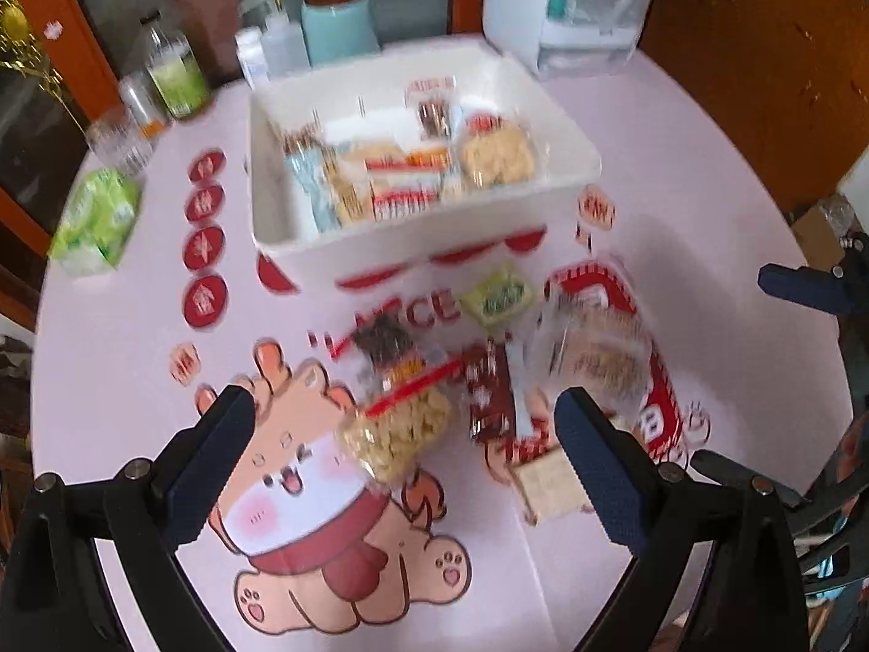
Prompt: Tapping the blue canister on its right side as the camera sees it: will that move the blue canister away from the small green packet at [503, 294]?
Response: yes

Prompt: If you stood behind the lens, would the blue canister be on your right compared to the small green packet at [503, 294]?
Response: no

